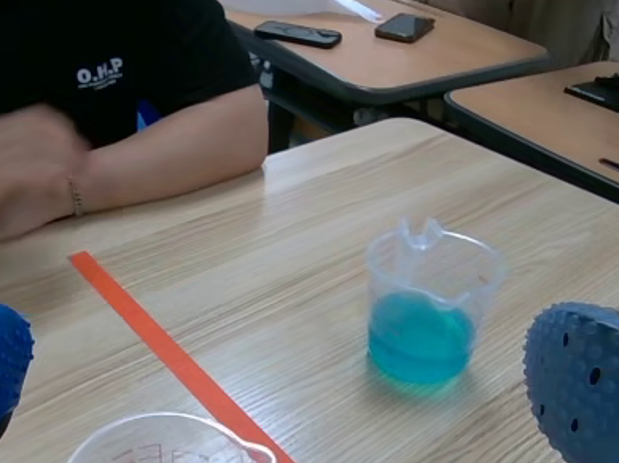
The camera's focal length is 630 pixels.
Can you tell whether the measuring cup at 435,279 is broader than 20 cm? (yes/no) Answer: No
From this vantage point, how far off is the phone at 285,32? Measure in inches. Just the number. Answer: 44.7
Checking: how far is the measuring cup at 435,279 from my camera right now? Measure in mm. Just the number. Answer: 485
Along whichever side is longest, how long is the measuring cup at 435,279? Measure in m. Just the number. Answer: 0.117
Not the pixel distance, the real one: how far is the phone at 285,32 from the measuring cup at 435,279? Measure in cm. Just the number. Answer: 80.7
